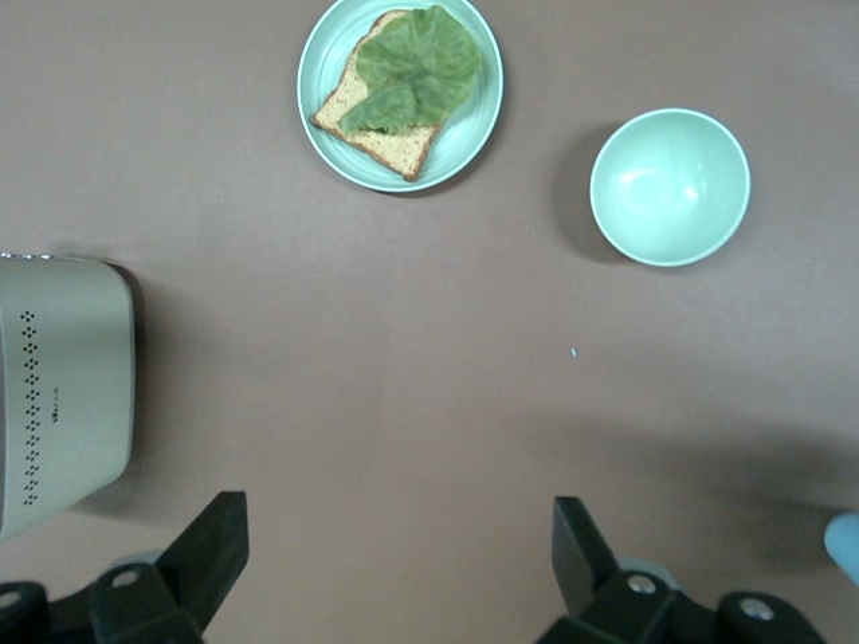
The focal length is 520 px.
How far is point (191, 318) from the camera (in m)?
0.566
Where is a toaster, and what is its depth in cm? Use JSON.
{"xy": [67, 309], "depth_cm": 46.8}
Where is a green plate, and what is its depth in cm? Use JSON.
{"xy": [346, 20], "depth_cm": 50.4}
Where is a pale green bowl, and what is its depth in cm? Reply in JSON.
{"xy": [669, 177], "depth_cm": 48.9}
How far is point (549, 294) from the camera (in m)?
0.525
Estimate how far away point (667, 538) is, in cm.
54.0
